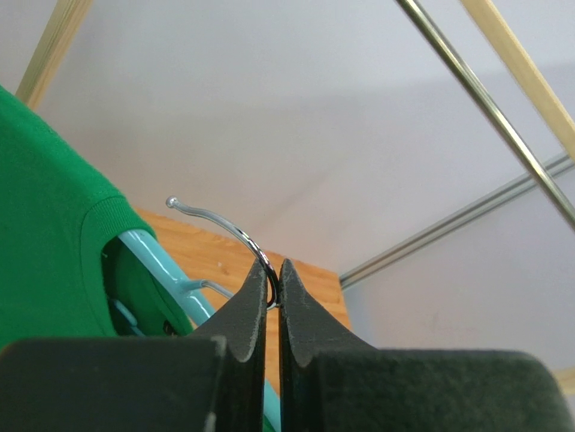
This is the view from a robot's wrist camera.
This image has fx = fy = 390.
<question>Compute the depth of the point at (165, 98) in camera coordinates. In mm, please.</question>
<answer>The point at (165, 98) sits about 542mm away.</answer>
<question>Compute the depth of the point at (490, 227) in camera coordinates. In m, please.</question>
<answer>About 0.891m.</answer>
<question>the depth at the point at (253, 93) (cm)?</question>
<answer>56.1cm or so.</answer>
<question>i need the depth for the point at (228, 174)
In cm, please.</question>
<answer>Somewhere near 69.6cm.</answer>
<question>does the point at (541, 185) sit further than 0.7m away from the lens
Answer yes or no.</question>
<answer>No</answer>
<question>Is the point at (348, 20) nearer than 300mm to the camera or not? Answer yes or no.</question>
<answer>No</answer>
